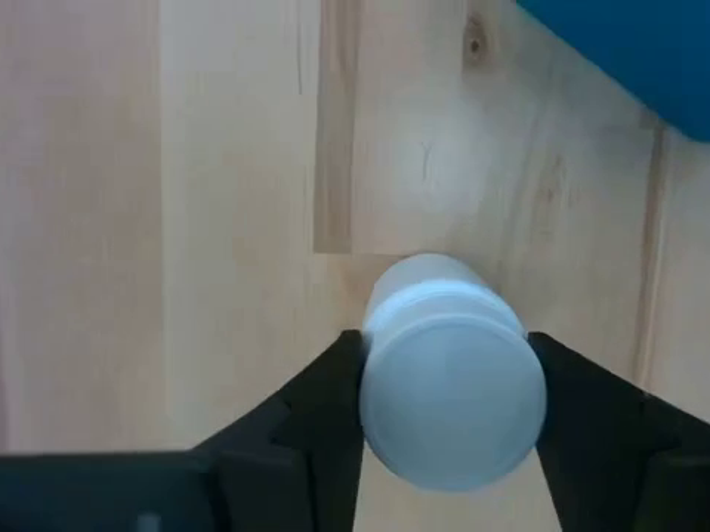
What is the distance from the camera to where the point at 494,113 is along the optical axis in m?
0.17

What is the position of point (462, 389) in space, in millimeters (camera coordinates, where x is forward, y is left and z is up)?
(86, -20, -23)

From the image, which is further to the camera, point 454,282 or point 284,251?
point 284,251

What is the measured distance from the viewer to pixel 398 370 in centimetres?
8.7

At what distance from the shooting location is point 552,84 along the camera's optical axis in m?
0.17

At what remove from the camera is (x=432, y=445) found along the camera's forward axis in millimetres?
87

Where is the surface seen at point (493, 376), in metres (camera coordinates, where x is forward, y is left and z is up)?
(0.085, -0.025, -0.020)

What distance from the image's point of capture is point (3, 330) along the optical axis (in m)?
0.16

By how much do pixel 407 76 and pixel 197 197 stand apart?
82 millimetres

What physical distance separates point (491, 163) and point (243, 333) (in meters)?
0.11

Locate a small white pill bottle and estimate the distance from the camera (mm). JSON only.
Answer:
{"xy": [445, 376], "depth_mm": 86}

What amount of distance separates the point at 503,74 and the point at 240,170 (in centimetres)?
9.7

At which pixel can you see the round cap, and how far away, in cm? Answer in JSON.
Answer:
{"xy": [374, 398], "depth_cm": 8.8}

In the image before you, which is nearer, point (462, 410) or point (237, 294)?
point (462, 410)

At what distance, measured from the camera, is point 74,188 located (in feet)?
0.53

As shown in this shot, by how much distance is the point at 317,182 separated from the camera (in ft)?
0.54

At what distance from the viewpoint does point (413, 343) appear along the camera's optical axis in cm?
8.6

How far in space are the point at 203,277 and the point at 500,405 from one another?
0.11 m
